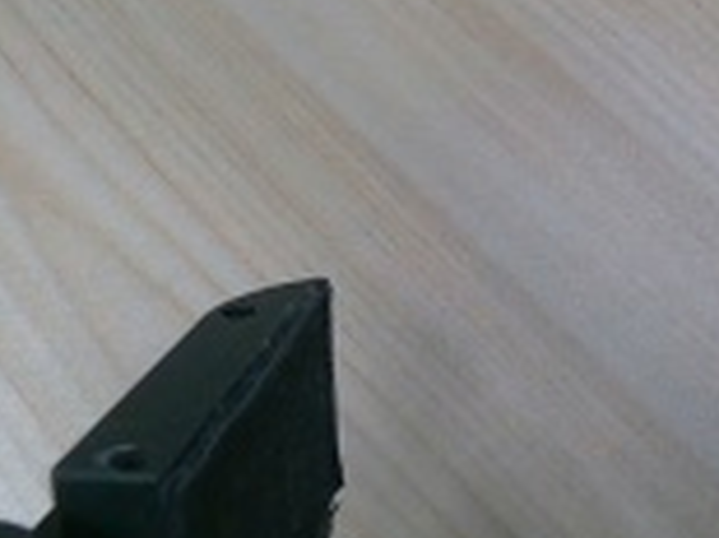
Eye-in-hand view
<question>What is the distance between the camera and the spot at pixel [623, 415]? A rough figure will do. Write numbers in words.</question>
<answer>Twelve centimetres.</answer>
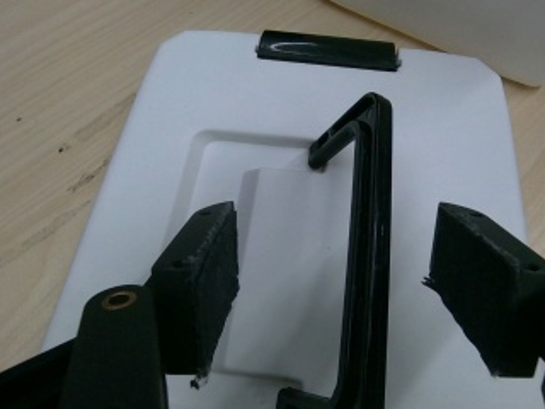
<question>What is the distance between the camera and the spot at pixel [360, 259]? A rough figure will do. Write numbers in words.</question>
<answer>Ten centimetres.</answer>
